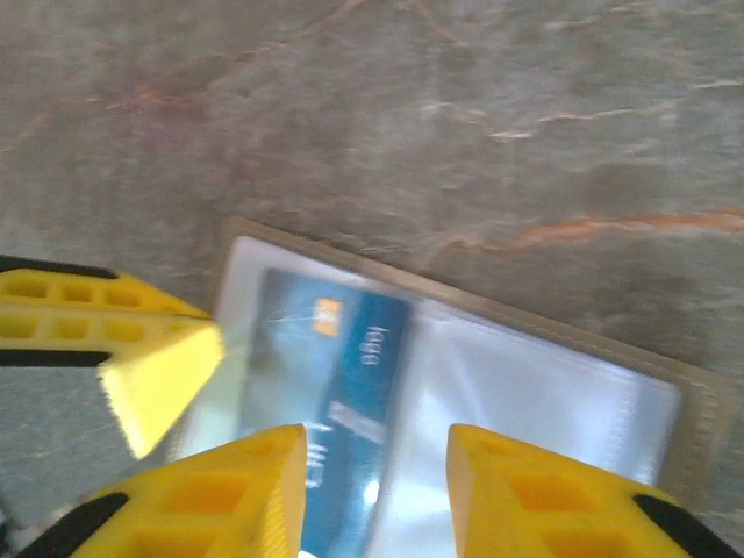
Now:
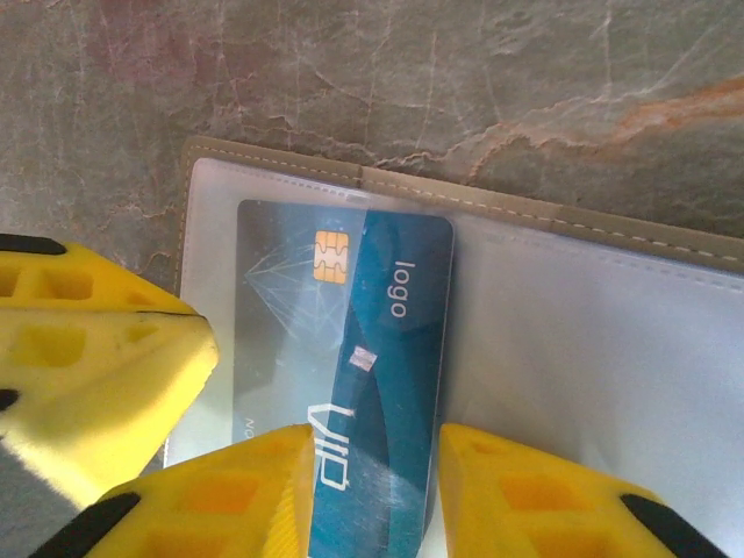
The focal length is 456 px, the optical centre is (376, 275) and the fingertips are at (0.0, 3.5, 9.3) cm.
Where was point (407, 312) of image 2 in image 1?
[380, 361]
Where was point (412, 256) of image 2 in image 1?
[387, 324]
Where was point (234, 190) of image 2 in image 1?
[258, 260]
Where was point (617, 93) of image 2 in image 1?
[514, 220]
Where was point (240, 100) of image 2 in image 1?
[267, 196]
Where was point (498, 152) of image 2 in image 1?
[444, 249]
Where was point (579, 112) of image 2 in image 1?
[493, 228]
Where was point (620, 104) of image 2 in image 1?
[516, 226]
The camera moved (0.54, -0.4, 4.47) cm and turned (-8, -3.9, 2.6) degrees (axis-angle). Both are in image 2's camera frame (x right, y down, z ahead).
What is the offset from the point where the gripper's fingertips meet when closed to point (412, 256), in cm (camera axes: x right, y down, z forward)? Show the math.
In image 1: (387, 324)
Lens distortion: small
With the camera's turn undone = (387, 324) rotated by (8, 3.9, -2.6) degrees = (419, 259)
Disparity in x = 419 - 412 = 7 px, too small to triangulate
Depth ≈ 9.4 cm
Right of the camera = (x - centre x) · depth / focal length = (412 - 376) · 9.4 / 456 = 0.7 cm
Down from the camera = (y - centre y) · depth / focal length = (256 - 275) · 9.4 / 456 = -0.4 cm
Offset = (right, down, depth) - fingertips = (0.7, -0.4, 9.4) - (0.0, 3.5, 9.3) = (0.7, -3.9, 0.1) cm
Is that point where the fingertips would close? no
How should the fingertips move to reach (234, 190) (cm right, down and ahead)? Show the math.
In image 1: (258, 260)
Lens distortion: small
With the camera's turn undone = (258, 260) rotated by (8, 3.9, -2.6) degrees = (287, 201)
Disparity in x = 287 - 234 = 53 px
Pixels from centre = 287 - 376 = -89 px
Depth = (focal length · move right - pixels from centre · move ahead) / disparity = (456 · 0.54 - (-89) · 4.47) / 53 = (246.24 - (-397.83)) / 53 = 644.07 / 53 = 12.2 cm
Right of the camera = (x - centre x) · depth / focal length = (234 - 376) · 12.2 / 456 = -3.8 cm
Down from the camera = (y - centre y) · depth / focal length = (190 - 275) · 12.2 / 456 = -2.3 cm
Offset = (right, down, depth) - fingertips = (-3.8, -2.3, 12.2) - (0.0, 3.5, 9.3) = (-3.8, -5.8, 2.9) cm
Is that point where the fingertips would close? no
